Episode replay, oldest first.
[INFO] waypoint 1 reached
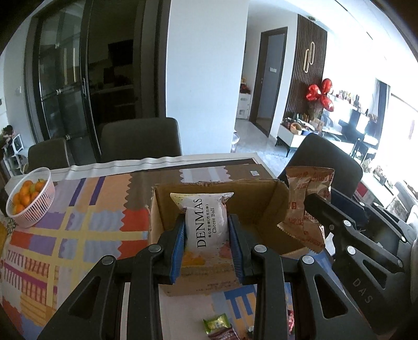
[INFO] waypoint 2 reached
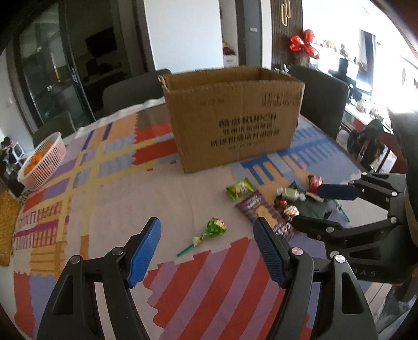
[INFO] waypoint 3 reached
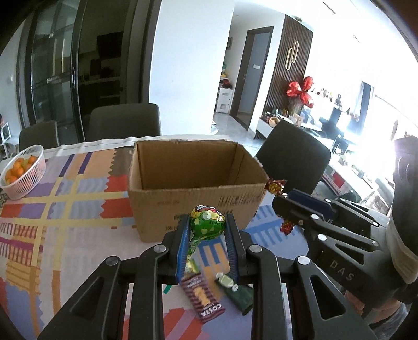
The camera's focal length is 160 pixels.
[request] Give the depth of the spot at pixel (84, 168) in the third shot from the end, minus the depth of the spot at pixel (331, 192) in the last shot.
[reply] -115.3 cm.
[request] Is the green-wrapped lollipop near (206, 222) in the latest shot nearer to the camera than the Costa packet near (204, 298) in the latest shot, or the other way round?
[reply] The green-wrapped lollipop.
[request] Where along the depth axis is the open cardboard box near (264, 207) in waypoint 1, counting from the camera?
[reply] 32.2 cm.
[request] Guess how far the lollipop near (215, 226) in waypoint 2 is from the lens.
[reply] 19.5 cm.
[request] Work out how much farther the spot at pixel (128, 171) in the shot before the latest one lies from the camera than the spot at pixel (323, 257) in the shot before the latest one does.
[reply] 14.7 cm.
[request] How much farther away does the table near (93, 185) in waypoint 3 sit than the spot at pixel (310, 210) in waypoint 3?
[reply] 25.9 cm.
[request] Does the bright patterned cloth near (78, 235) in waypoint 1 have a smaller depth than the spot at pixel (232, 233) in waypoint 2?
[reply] No.
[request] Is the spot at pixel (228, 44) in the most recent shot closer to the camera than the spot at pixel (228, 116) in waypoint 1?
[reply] No.
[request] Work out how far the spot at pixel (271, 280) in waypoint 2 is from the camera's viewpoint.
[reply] 15.9 cm.
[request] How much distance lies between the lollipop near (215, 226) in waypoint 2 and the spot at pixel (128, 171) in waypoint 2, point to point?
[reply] 22.3 cm.
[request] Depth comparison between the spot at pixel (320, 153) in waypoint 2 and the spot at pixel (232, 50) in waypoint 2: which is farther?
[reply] The spot at pixel (232, 50) in waypoint 2.
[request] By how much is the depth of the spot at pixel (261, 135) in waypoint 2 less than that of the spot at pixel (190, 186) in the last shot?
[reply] 14.8 cm.
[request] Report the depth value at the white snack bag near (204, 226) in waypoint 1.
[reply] 10.3 cm.
